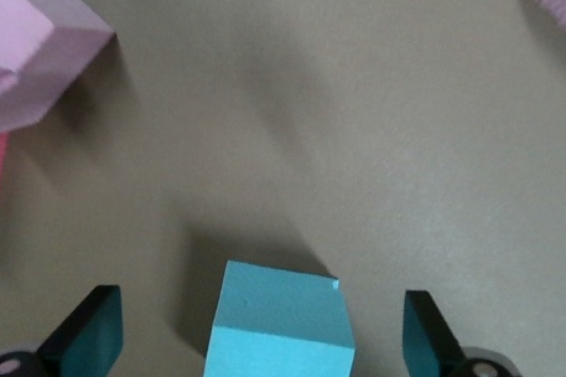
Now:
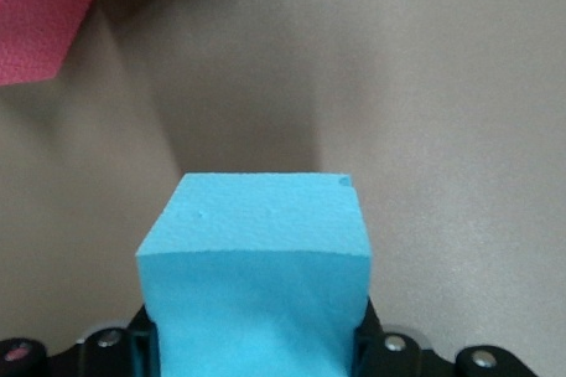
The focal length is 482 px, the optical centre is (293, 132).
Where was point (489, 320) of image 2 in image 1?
hidden
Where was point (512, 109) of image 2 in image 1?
[403, 133]
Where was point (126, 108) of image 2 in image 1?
[67, 223]
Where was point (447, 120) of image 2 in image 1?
[352, 157]
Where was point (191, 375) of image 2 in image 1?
out of view
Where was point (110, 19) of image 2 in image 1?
[30, 147]
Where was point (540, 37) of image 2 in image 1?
[409, 67]
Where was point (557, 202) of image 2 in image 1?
[465, 200]
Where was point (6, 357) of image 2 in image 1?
on the gripper
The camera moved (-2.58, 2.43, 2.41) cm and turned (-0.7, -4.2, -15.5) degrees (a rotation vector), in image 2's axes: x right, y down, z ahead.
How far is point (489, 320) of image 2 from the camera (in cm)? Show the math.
Same point in image 1: hidden, so can't triangulate
Depth by eye ≈ 22.9 cm
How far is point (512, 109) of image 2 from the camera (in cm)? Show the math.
Same point in image 1: (403, 133)
Lens distortion: small
Without the rotation = (403, 133) rotated by (0.7, 4.2, 15.5) degrees = (437, 162)
Disparity in x = 437 − 512 = -75 px
Pixels from centre = 437 − 293 = 144 px
Depth = (focal length × move right − pixels from centre × move ahead) ÷ disparity = (482 × (-2.58) − 144 × 2.41) ÷ (-75) = (-1243.56 − 347.04) ÷ (-75) = -1590.6 ÷ (-75) = 21.2 cm
